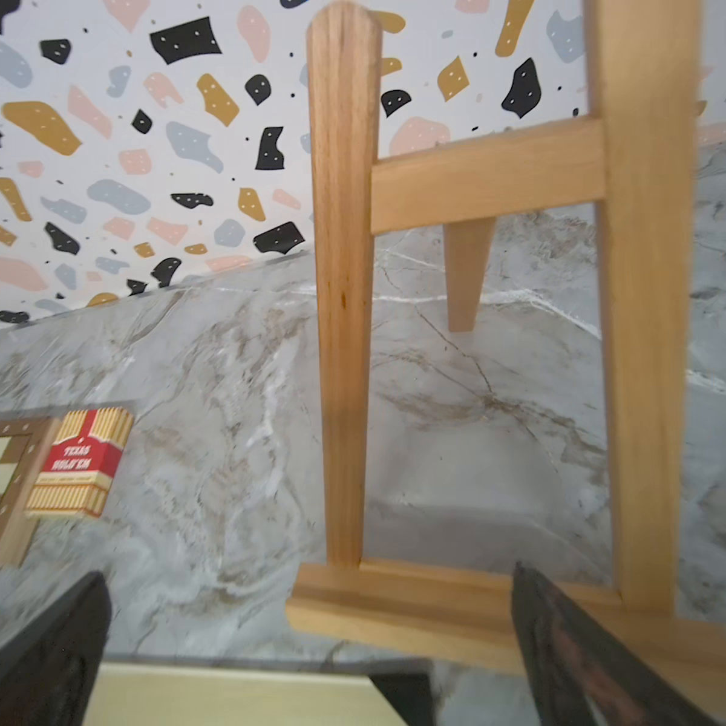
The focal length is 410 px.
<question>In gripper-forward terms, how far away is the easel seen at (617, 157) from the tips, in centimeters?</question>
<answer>About 6.6 centimeters</answer>
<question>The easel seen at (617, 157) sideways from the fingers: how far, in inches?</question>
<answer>Right 3.4 inches</answer>
